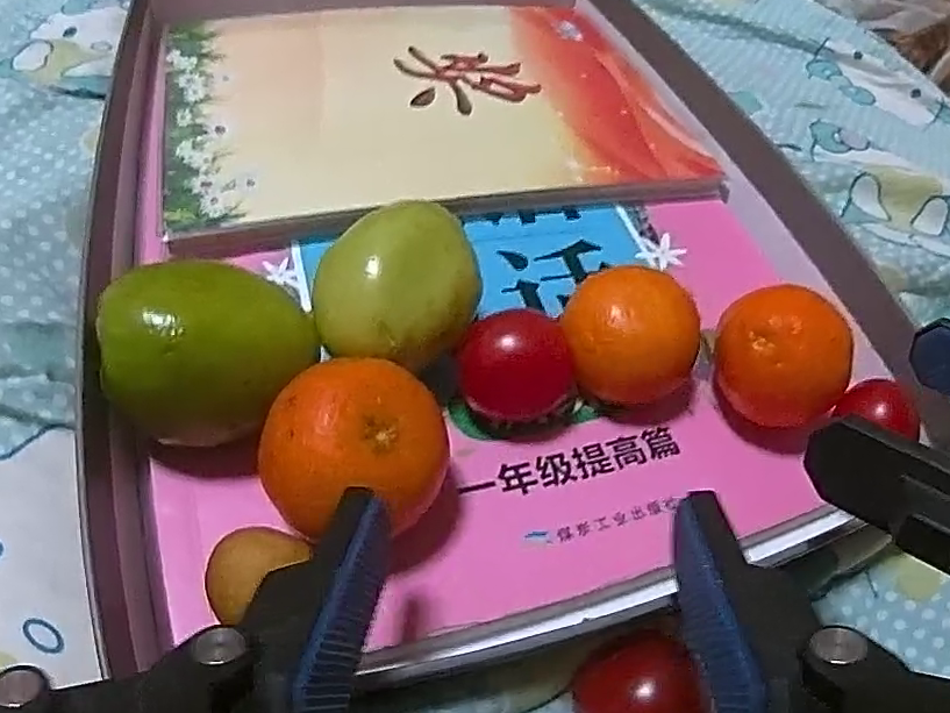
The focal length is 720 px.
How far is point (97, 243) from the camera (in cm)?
15.9
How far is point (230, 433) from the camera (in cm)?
14.6
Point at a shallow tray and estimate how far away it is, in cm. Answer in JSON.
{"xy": [120, 555], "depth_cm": 12.4}
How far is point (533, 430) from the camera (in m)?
0.184
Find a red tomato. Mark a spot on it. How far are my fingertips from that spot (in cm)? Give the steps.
Where the fingertips would meet: pixel (535, 510), depth ≈ 13.1 cm
Red tomato: pixel (514, 362), depth ≈ 17.1 cm
Forward = object depth − fingertip depth = 17.1 − 13.1 = 4.0 cm
Right of the fingertips ≈ -0.5 cm
Down from the fingertips ≈ -2.5 cm
Distance = √(forward² + right² + down²) = √(4.0² + (-0.5)² + (-2.5)²) = 4.7 cm
